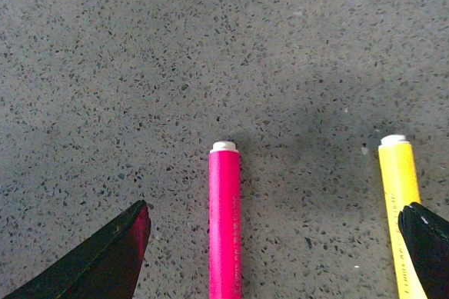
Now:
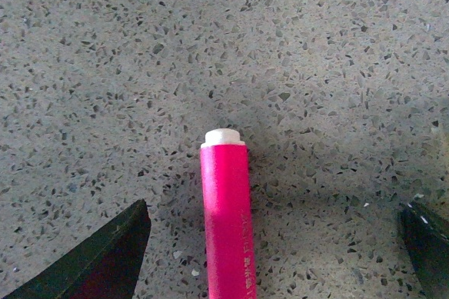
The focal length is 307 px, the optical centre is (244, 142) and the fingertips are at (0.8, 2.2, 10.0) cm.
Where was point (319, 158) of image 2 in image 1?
[287, 164]
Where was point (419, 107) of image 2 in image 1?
[354, 133]
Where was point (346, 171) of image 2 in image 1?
[304, 173]
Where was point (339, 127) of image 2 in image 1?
[301, 144]
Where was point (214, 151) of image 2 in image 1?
[218, 155]
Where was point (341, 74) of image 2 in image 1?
[304, 109]
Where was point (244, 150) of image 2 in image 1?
[238, 155]
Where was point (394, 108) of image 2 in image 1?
[338, 134]
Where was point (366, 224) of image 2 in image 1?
[315, 208]
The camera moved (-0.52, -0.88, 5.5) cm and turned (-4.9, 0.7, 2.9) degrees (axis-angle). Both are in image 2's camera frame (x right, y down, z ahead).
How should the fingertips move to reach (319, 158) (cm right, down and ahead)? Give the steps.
Same point in image 1: (287, 164)
Lens distortion: small
With the camera's turn undone = (287, 164) rotated by (4.9, -0.7, -2.9) degrees = (283, 136)
Parallax in x = 283 - 319 = -36 px
Pixels from centre = 283 - 244 = 39 px
Depth = (focal length × move right - pixels from centre × move ahead) / parallax = (307 × (-0.52) - 39 × 5.5) / (-36) = (-159.64 - 214.5) / (-36) = -374.14 / (-36) = 10.4 cm
Right of the camera = (x - centre x) × depth / focal length = (319 - 244) × 10.4 / 307 = 2.5 cm
Down from the camera = (y - centre y) × depth / focal length = (158 - 142) × 10.4 / 307 = 0.5 cm
Offset = (right, down, depth) - fingertips = (2.5, 0.5, 10.4) - (0.8, 2.2, 10.0) = (1.7, -1.7, 0.4) cm
Would the fingertips close on that exact spot? maybe
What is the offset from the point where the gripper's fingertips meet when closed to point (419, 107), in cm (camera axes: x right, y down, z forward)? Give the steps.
Same point in image 1: (354, 133)
Lens distortion: small
With the camera's turn undone = (354, 133) rotated by (4.9, -0.7, -2.9) degrees = (349, 101)
Parallax in x = 349 - 419 = -70 px
Pixels from centre = 349 - 244 = 105 px
Depth = (focal length × move right - pixels from centre × move ahead) / parallax = (307 × (-0.52) - 105 × 5.5) / (-70) = (-159.64 - 577.5) / (-70) = -737.14 / (-70) = 10.5 cm
Right of the camera = (x - centre x) × depth / focal length = (419 - 244) × 10.5 / 307 = 6.0 cm
Down from the camera = (y - centre y) × depth / focal length = (107 - 142) × 10.5 / 307 = -1.2 cm
Offset = (right, down, depth) - fingertips = (6.0, -1.2, 10.5) - (0.8, 2.2, 10.0) = (5.2, -3.4, 0.5) cm
Would the fingertips close on that exact spot? no
